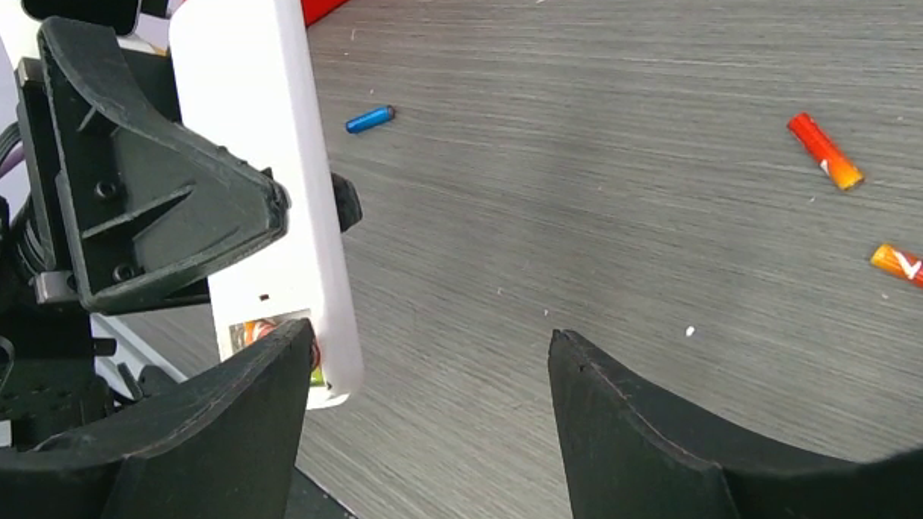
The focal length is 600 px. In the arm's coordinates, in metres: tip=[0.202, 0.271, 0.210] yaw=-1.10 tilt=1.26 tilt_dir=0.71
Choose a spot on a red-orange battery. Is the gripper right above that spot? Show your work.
Red-orange battery: pixel (829, 158)
Where the gripper would land: (662, 396)
Gap right in the picture ~ 0.090 m
Gap up in the picture ~ 0.101 m
Picture right, in the arm's axes = (cos(yaw), sin(yaw)) = (cos(-1.10), sin(-1.10)) = (0.454, -0.891)
Picture up, in the arm's axes = (-sin(yaw), cos(yaw)) = (0.891, 0.454)
Move = gap right * picture right + gap up * picture up = 0.090 * (0.454, -0.891) + 0.101 * (0.891, 0.454) = (0.131, -0.034) m
Goal = tip + move = (0.202, 0.271) + (0.131, -0.034) = (0.333, 0.237) m
Length of the move = sqrt(0.131**2 + (-0.034)**2) = 0.135 m
Lined up (within 0.02 m)? 0.135 >= 0.02, so no
